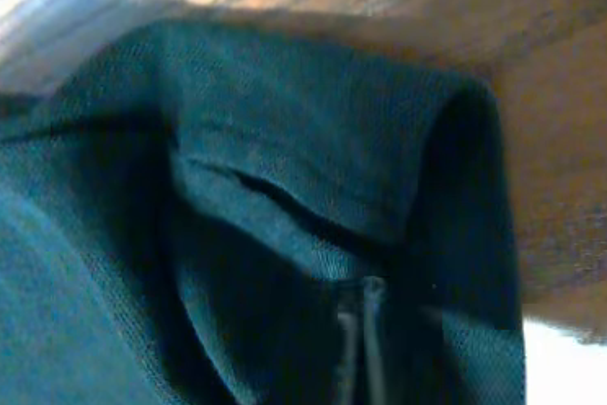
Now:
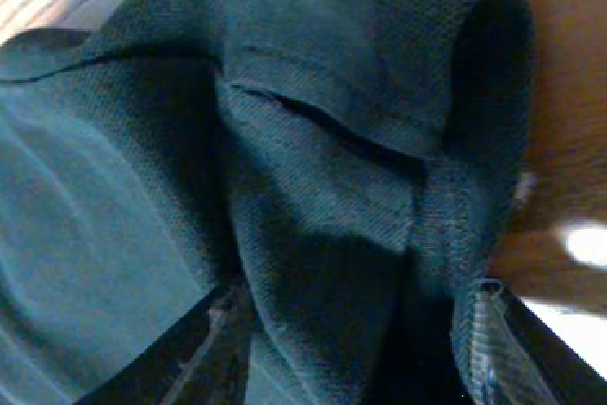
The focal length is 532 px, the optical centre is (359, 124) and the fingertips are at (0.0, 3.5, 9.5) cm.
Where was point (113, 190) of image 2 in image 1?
[45, 262]
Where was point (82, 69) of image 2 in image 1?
[25, 142]
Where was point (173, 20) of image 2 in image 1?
[127, 92]
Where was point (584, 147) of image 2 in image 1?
[538, 230]
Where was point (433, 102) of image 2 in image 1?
[399, 188]
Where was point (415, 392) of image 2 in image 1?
out of view
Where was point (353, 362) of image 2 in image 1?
out of view
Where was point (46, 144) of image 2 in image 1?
out of view
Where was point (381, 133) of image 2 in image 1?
[343, 215]
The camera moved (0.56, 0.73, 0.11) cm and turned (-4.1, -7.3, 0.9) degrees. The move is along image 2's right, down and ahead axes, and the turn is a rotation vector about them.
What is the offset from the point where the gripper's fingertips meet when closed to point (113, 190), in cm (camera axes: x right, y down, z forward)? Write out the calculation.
Same point in image 1: (45, 262)
Lens distortion: small
With the camera's turn undone = (45, 262) rotated by (4.1, 7.3, -0.9) degrees = (136, 219)
Disparity in y = 219 - 190 = 29 px
Pixels from centre = 219 - 124 = 95 px
Depth = (focal length × move down - pixels from centre × move ahead) / disparity = (532 × 0.73 - 95 × 0.11) / 29 = (388.36 - 10.45) / 29 = 377.91 / 29 = 13.0 cm
Right of the camera = (x - centre x) × depth / focal length = (113 - 359) × 13.0 / 532 = -6.0 cm
Down from the camera = (y - centre y) × depth / focal length = (190 - 124) × 13.0 / 532 = 1.6 cm
From the fingertips = (right, down, depth) - fingertips = (-6.0, 1.6, 13.0) - (0.0, 3.5, 9.5) = (-6.0, -1.9, 3.5) cm
Between the fingers? no
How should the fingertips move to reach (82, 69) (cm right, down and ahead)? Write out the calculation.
Same point in image 1: (25, 142)
Lens distortion: small
With the camera's turn undone = (25, 142) rotated by (4.1, 7.3, -0.9) degrees = (113, 108)
Disparity in y = 108 - 69 = 39 px
Pixels from centre = 108 - 124 = -16 px
Depth = (focal length × move down - pixels from centre × move ahead) / disparity = (532 × 0.73 - (-16) × 0.11) / 39 = (388.36 - (-1.76)) / 39 = 390.12 / 39 = 10.0 cm
Right of the camera = (x - centre x) × depth / focal length = (82 - 359) × 10.0 / 532 = -5.2 cm
Down from the camera = (y - centre y) × depth / focal length = (69 - 124) × 10.0 / 532 = -1.0 cm
From the fingertips = (right, down, depth) - fingertips = (-5.2, -1.0, 10.0) - (0.0, 3.5, 9.5) = (-5.2, -4.5, 0.5) cm
Between the fingers? no
